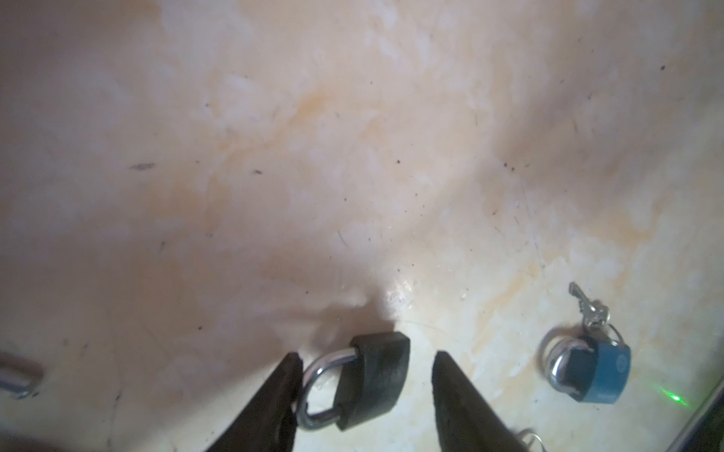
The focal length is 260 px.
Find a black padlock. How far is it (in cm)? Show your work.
Position in the image: (376, 376)
Opposite edges: (339, 350), (370, 420)
Span in pixels = √((370 - 339)² + (420 - 350)²) = 77 px
True span ≈ 3.0 cm
Depth = focal length × true span / span in pixels = 260 × 3.0 / 77 = 10.1 cm
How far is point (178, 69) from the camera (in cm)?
8.2
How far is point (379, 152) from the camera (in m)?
0.11
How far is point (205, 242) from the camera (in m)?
0.09
